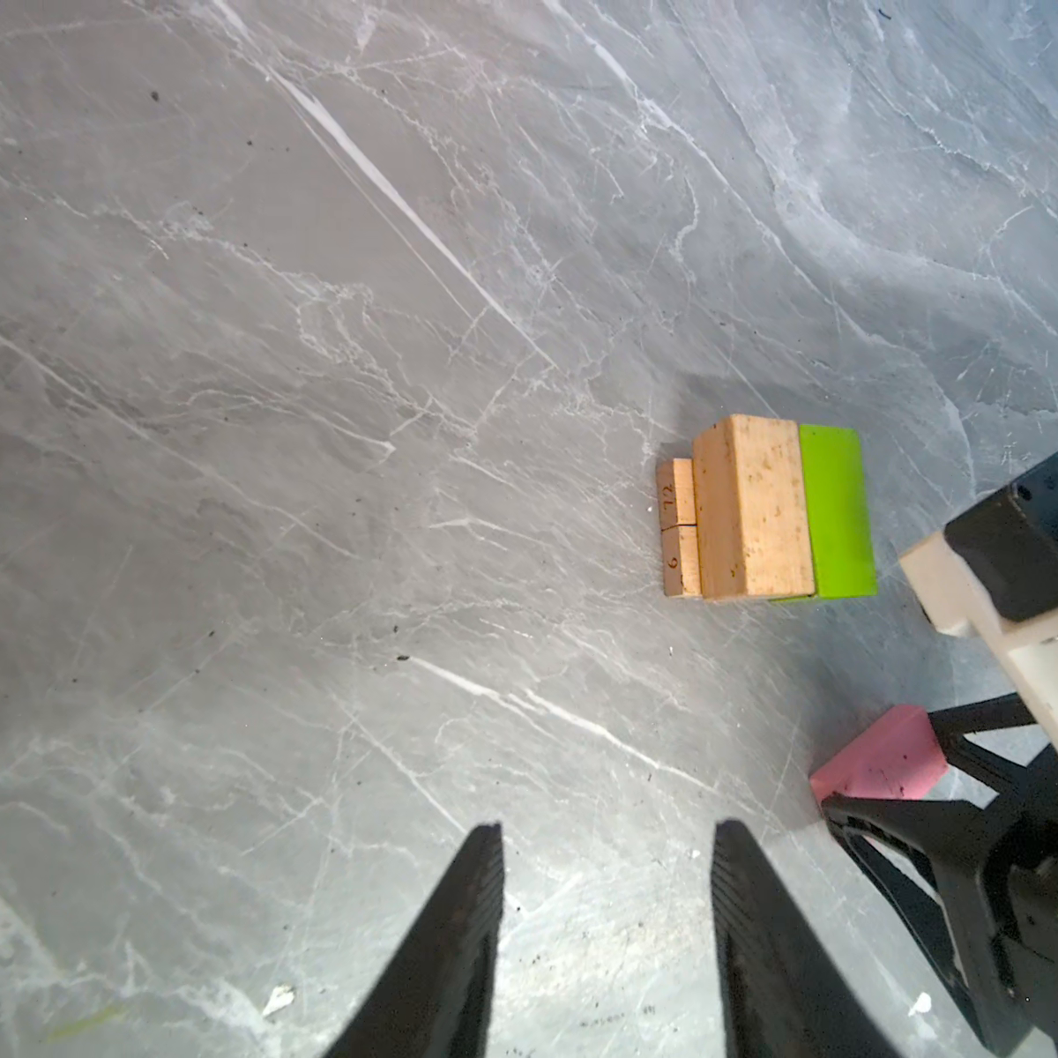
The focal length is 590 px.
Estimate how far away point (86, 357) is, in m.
0.17
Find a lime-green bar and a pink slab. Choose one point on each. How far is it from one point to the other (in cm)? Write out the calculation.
Lime-green bar: pixel (834, 472), depth ≈ 22.3 cm
Pink slab: pixel (887, 765), depth ≈ 24.6 cm
Offset in the image plane ≈ 11.6 cm
Depth offset = 24.6 − 22.3 = 2.3 cm
Straight-line distance = √(offset in the image plane² + depth offset²) = √(11.6² + 2.3²) = 11.8 cm
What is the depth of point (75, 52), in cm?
18.6
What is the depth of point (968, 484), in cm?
32.1
